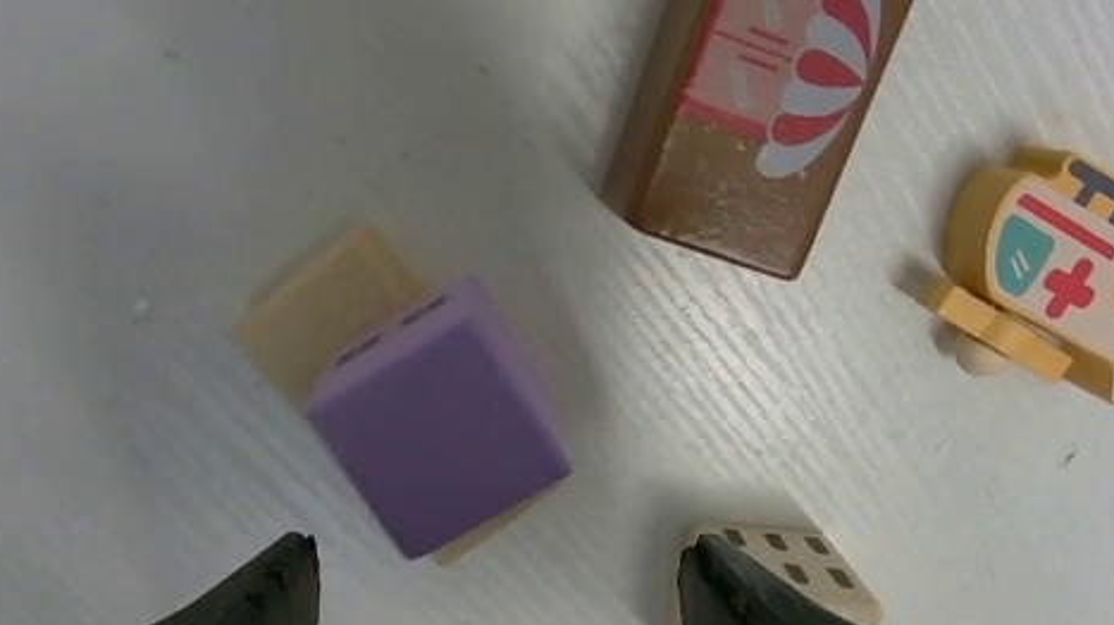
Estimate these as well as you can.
To grasp the small purple wooden cube, the gripper must open about three centimetres.
Between the small purple wooden cube and the yellow painted figure block at <1048, 223>, the more distant from the lens is the yellow painted figure block.
Taking depth into account, the yellow painted figure block at <1048, 223> and the small purple wooden cube at <432, 411> are eleven centimetres apart.
